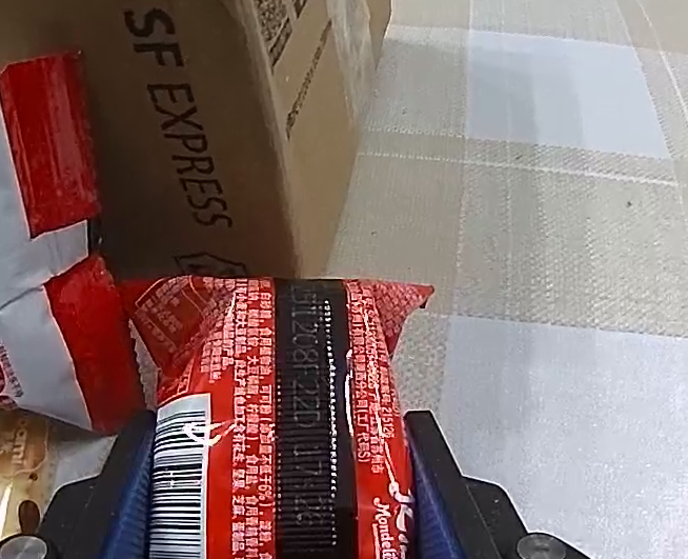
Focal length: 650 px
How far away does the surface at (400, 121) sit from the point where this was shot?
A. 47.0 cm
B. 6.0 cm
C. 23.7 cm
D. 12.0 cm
C.
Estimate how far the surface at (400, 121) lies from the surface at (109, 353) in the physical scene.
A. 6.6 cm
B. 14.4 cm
B.
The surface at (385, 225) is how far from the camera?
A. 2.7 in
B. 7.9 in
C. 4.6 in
B.
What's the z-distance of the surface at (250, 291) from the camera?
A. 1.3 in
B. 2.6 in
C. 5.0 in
C.
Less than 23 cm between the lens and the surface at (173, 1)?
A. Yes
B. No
A.
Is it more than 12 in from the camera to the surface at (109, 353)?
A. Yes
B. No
B.
